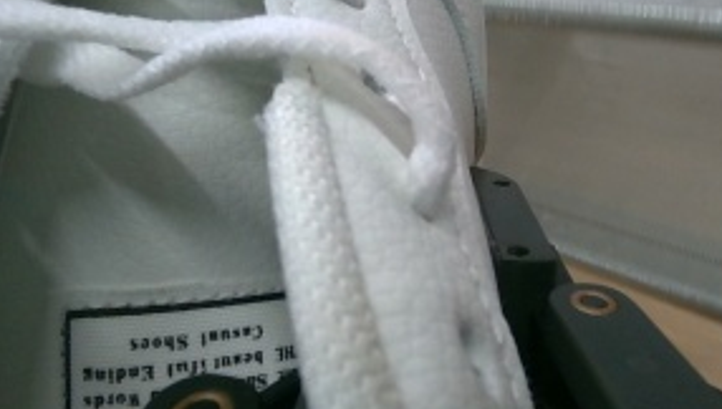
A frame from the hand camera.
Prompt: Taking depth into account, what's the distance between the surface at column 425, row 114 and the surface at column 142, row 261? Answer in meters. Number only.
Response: 0.055

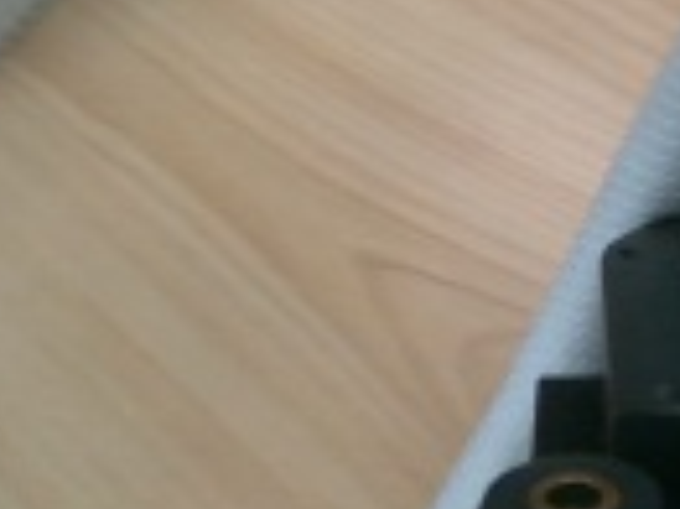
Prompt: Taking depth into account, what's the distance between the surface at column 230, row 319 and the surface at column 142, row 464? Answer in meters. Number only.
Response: 0.031

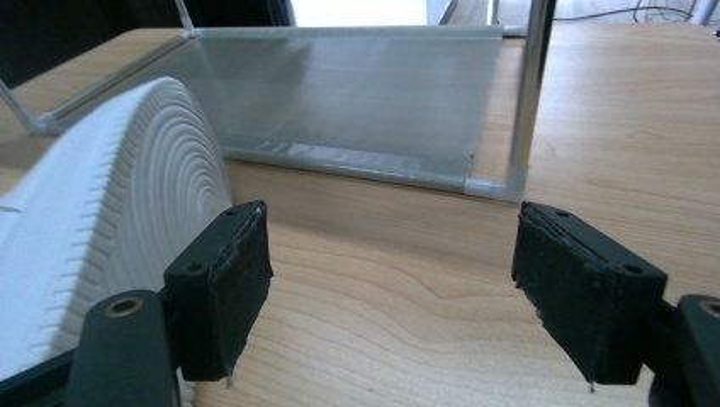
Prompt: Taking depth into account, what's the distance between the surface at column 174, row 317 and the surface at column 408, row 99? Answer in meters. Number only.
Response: 0.300

